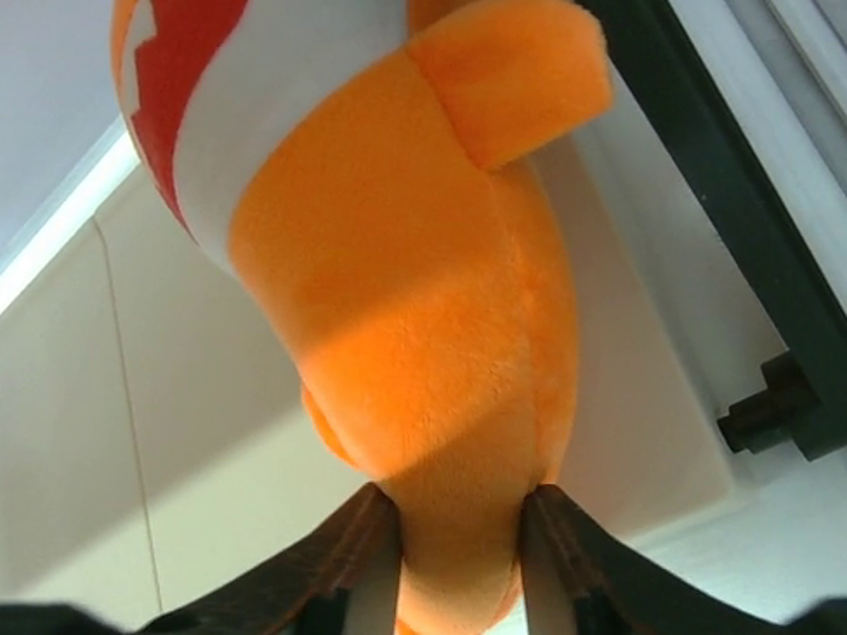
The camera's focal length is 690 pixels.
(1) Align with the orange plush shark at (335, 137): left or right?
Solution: left
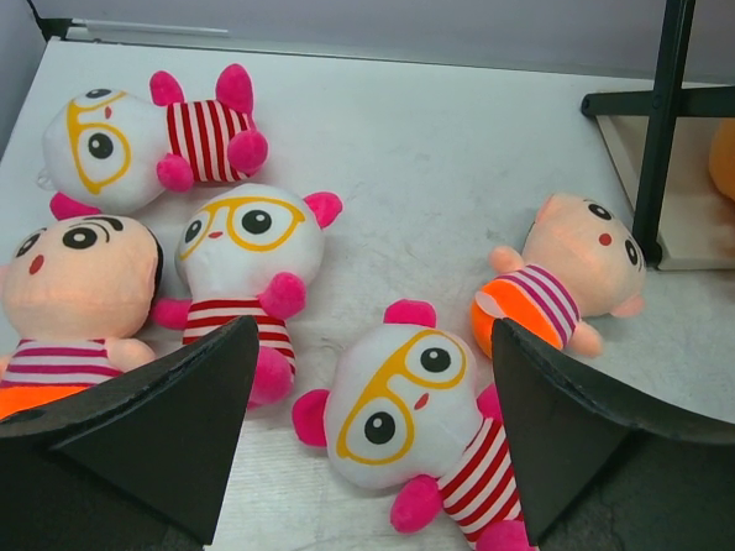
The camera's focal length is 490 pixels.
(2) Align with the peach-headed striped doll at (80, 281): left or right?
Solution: left
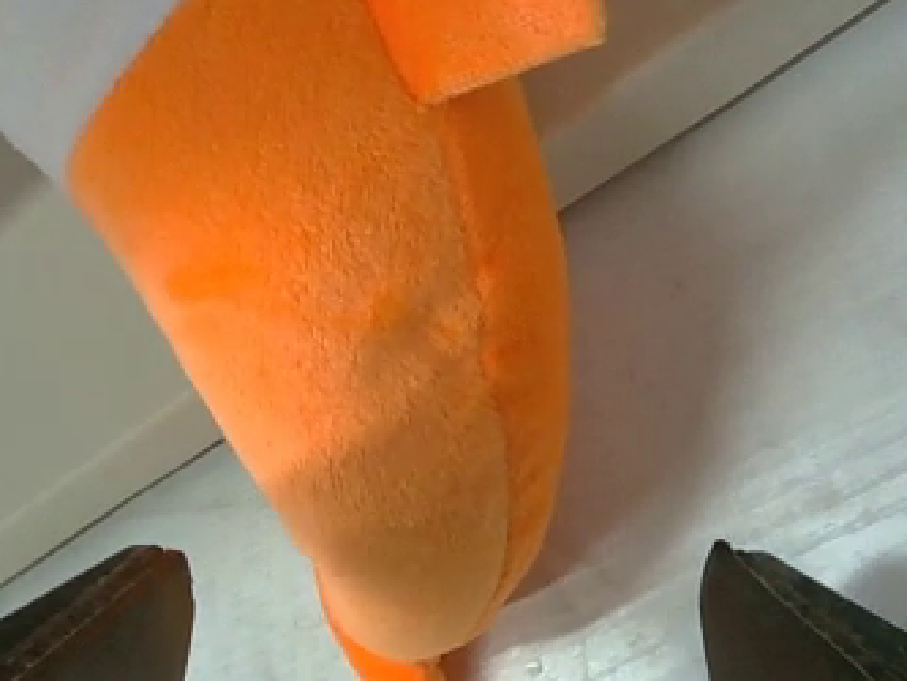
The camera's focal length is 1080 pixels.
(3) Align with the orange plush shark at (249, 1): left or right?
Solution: left
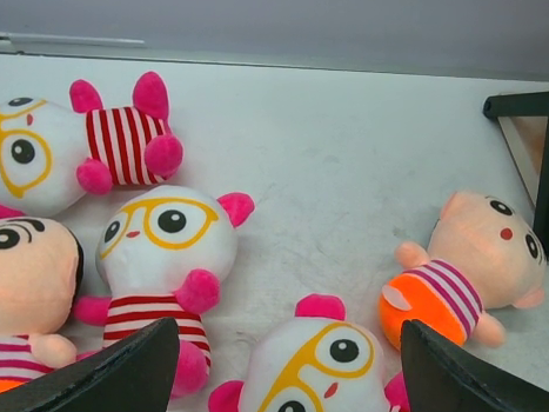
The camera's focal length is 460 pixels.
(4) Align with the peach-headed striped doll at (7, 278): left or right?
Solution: left
